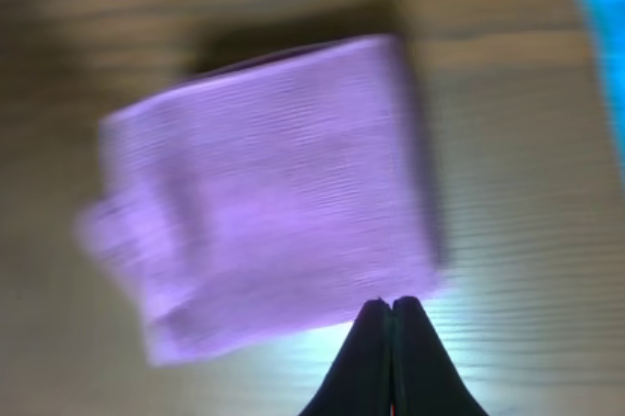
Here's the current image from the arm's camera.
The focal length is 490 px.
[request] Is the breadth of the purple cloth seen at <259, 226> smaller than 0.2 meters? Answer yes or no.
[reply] Yes
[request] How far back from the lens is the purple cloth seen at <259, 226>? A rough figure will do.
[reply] 23 centimeters
